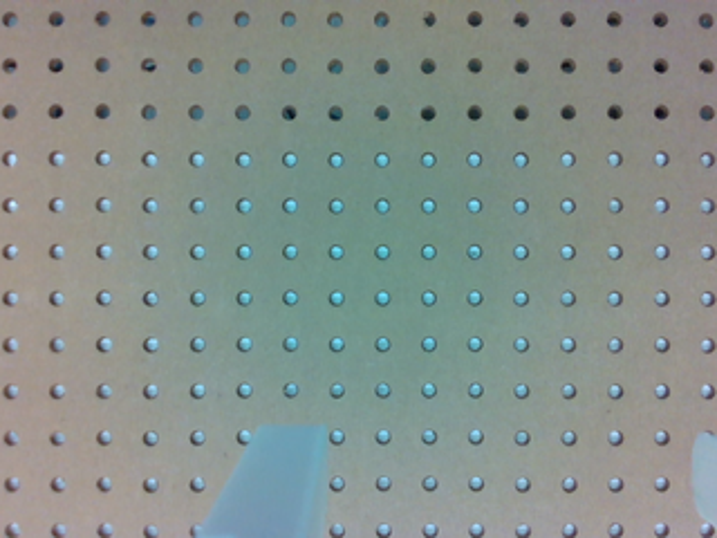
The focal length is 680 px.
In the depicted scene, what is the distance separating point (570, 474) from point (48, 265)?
30.1cm

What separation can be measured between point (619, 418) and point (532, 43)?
0.206m

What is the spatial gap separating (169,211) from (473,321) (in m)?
0.174

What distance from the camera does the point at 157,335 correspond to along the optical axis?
37.0 cm

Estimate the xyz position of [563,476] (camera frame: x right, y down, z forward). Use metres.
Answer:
(0.109, 0.112, 0.370)

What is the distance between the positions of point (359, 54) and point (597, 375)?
0.702 ft

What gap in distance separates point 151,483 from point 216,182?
0.539 ft

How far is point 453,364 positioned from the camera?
370mm

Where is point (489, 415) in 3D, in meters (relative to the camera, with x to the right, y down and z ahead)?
(0.069, 0.080, 0.370)

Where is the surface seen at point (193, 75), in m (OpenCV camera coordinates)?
(-0.089, -0.103, 0.371)

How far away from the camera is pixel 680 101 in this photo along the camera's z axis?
1.217ft

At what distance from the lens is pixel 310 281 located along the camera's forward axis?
0.370m

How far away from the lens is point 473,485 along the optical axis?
1.221ft

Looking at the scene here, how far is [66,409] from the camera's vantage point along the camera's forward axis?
1.215ft

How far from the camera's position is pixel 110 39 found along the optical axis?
371 mm

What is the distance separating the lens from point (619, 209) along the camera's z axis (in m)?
0.373

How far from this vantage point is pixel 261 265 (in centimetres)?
37.0

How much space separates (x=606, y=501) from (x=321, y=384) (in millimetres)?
164
